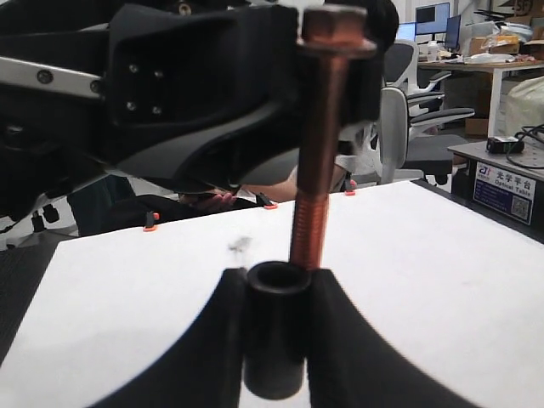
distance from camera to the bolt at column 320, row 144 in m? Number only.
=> 0.103
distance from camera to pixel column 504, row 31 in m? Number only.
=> 2.903
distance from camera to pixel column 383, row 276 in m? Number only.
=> 0.470
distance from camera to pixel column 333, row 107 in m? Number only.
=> 0.100
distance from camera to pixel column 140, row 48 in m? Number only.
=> 0.114
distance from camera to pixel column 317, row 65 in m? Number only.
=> 0.098
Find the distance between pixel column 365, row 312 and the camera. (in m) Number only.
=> 0.410
